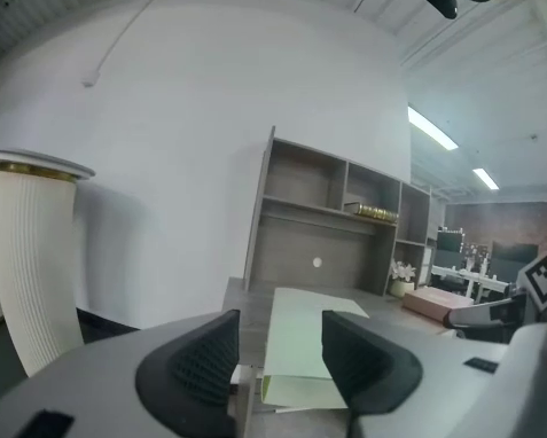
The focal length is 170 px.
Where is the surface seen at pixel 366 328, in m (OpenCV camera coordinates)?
(0.042, 0.049, 0.063)

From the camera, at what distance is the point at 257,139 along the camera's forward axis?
720 mm

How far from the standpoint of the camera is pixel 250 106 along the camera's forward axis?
0.715m

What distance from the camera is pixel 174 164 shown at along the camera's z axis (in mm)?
662

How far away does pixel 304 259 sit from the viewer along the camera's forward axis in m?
0.738

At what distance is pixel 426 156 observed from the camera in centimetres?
259.9

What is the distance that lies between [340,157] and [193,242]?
67.8 cm

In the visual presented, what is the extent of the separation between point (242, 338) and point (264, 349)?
2.05 inches

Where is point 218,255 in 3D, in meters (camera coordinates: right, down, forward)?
(-0.229, 0.148, 0.690)

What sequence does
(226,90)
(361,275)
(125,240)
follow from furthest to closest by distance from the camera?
(361,275) > (226,90) > (125,240)

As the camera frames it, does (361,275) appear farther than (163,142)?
Yes

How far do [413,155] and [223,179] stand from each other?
374.3 cm

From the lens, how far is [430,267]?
1081 mm

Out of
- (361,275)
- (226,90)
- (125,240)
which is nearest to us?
(125,240)

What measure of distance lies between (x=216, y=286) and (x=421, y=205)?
3.670ft

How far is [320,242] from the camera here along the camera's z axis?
750mm

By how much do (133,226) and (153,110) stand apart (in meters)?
0.529

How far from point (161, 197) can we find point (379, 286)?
104.4cm

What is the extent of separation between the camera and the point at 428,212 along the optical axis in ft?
2.375

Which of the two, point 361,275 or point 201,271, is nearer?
point 201,271

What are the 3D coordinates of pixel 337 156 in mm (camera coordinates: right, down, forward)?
(246, -245, 629)

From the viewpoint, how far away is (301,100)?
2.478 feet

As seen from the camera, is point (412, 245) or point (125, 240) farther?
point (412, 245)
